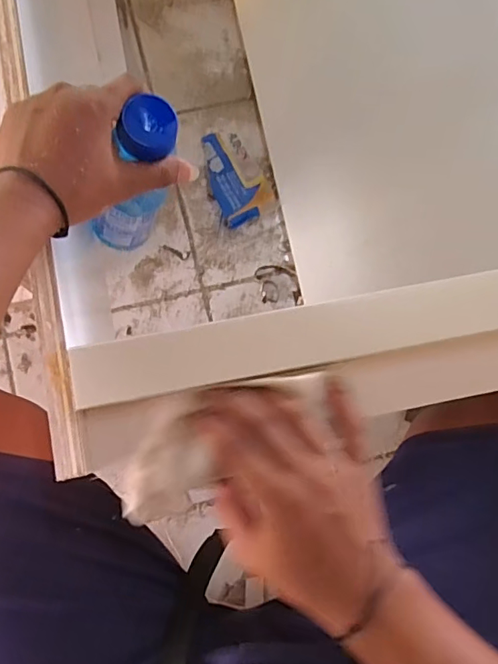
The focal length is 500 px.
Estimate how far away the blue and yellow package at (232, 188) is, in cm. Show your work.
Edge pixels: (209, 133), (250, 222)
Real size ≈ 15.6 cm
Apparent size = √((250 − 209)² + (222 − 133)²) = 98 px
Depth = focal length × real size / apparent size = 500 × 15.6 / 98 = 79.6 cm
